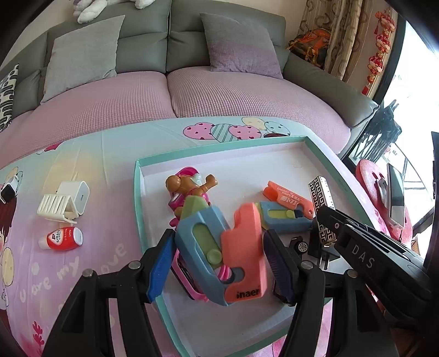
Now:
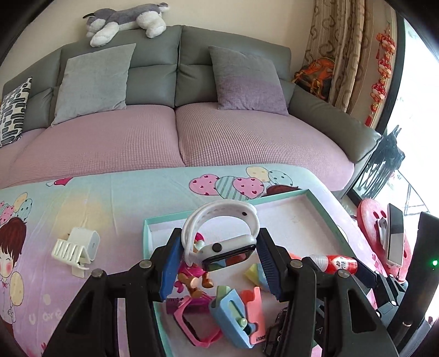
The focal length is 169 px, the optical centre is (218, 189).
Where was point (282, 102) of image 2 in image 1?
[276, 65]
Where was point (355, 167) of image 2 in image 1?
[351, 133]
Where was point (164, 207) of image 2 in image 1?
[157, 152]
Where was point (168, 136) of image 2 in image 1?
[161, 95]
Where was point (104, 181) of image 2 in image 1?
[95, 137]
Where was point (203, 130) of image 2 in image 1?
[196, 88]
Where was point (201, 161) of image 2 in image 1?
[195, 114]
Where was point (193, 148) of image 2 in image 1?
[187, 104]
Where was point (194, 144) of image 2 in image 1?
[187, 100]
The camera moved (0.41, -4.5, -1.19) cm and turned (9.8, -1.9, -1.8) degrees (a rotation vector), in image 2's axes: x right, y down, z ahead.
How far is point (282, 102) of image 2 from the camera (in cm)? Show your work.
Same point in image 1: (276, 65)
Lens distortion: too large to triangulate
Depth: about 76.4 cm
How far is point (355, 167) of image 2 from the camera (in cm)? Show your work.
Same point in image 1: (351, 133)
Lens distortion: too large to triangulate
Depth: about 66.1 cm
